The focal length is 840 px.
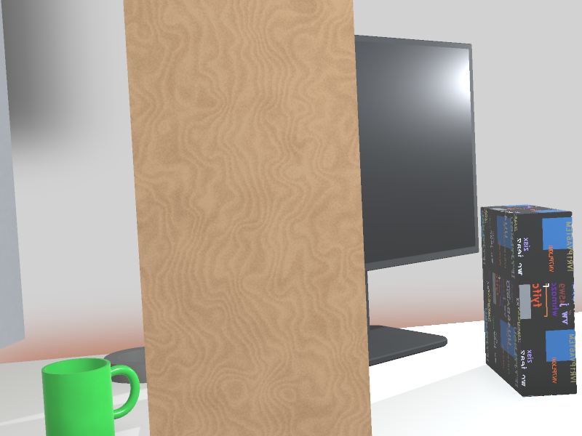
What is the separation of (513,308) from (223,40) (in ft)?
1.695

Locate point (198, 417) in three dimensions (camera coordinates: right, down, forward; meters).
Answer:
(-0.069, 0.149, 0.628)

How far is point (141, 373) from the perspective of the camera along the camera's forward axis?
108.6 cm

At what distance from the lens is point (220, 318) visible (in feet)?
2.051

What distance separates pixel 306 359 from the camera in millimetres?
634

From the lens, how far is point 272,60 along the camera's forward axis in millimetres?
618

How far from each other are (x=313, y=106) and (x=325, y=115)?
0.011 metres

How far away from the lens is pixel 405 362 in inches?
44.31

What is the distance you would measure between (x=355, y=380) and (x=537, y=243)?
0.381 m

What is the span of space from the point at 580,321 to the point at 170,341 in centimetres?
90.5

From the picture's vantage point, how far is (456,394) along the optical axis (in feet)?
3.165

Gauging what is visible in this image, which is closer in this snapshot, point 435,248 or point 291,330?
point 291,330

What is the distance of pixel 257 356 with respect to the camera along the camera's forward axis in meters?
0.630

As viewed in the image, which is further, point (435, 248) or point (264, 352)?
point (435, 248)

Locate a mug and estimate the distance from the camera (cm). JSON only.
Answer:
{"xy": [84, 397], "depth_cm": 82.9}

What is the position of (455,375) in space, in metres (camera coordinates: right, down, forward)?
(0.205, 0.197, 1.050)

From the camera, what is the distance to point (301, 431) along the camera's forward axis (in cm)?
63.7

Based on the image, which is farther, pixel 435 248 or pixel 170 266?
pixel 435 248

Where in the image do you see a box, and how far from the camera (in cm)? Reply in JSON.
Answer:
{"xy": [529, 298], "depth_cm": 93.5}
